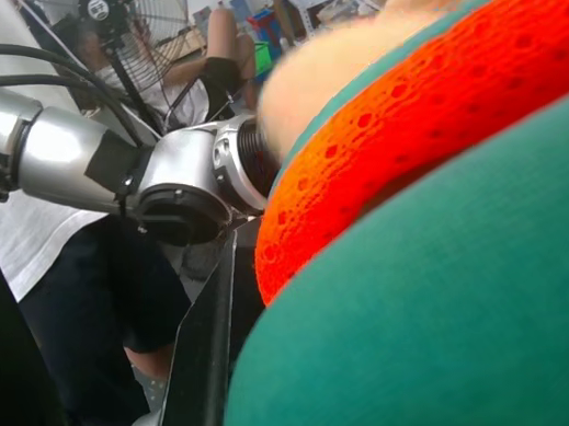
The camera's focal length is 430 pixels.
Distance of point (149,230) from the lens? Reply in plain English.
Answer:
281 millimetres, roughly.
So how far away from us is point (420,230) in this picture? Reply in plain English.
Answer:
About 56 millimetres from the camera.
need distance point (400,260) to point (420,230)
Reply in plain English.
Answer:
Roughly 5 millimetres.
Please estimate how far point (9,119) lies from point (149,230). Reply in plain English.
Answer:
I'd say 113 millimetres.
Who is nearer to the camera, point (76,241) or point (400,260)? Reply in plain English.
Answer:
Point (400,260) is nearer.
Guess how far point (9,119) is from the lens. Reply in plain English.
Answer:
262 millimetres.
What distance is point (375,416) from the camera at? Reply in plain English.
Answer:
Depth: 52 millimetres.
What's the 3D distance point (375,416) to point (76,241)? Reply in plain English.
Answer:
Around 660 millimetres.
